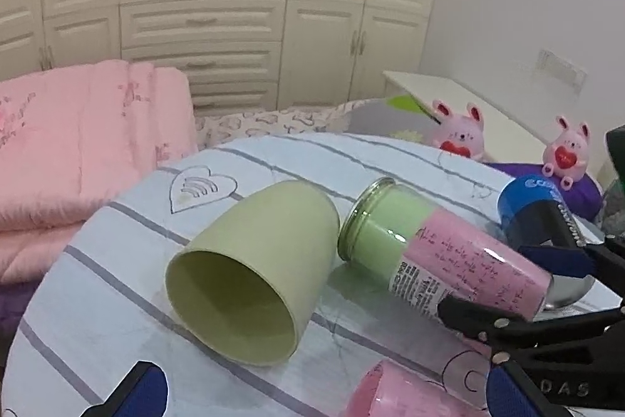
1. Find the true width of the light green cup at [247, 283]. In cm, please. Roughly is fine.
Probably around 7 centimeters.
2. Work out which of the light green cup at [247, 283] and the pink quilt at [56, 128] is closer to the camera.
The light green cup is the nearer one.
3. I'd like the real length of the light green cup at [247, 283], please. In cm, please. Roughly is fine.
I make the light green cup at [247, 283] about 11 centimeters.
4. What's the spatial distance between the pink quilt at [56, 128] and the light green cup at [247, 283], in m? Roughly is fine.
It's about 0.82 meters.
